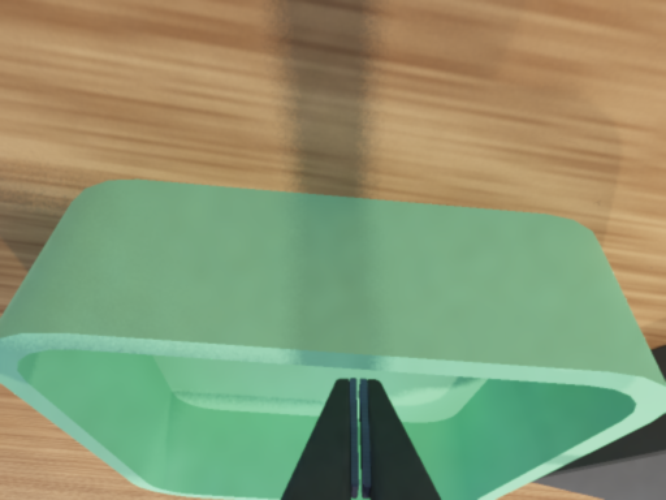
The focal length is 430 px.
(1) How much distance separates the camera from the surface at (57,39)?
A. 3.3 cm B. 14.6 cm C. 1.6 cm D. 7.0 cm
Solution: D. 7.0 cm
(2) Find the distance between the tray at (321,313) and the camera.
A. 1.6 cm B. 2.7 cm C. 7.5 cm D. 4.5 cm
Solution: C. 7.5 cm
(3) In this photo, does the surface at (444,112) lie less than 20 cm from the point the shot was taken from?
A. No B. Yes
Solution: B. Yes
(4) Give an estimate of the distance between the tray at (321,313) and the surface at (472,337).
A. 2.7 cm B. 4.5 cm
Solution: A. 2.7 cm
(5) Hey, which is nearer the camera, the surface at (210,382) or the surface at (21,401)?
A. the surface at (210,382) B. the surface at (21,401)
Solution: A. the surface at (210,382)
